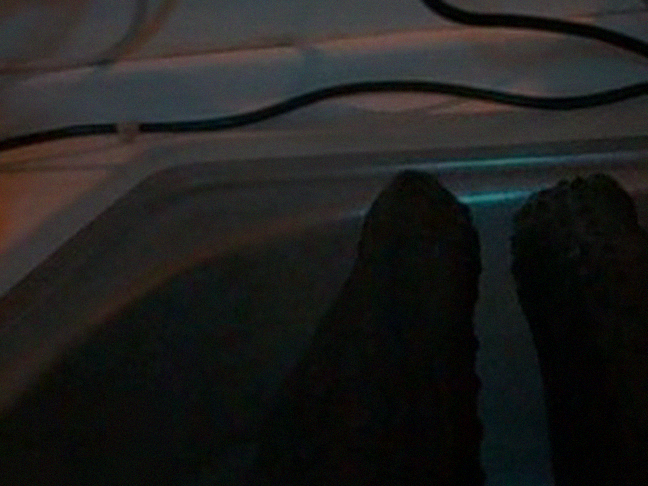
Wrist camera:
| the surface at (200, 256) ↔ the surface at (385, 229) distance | 23.5 cm. |
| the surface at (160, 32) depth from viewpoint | 43.9 cm. |
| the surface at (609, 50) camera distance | 36.4 cm. |
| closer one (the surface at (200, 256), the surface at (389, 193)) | The surface at (389, 193). |
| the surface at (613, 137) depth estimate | 32.7 cm. |
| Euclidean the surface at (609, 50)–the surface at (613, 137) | 6.1 cm. |
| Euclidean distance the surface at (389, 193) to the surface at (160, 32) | 36.5 cm. |
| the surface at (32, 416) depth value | 26.3 cm. |
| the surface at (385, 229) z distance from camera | 9.2 cm. |
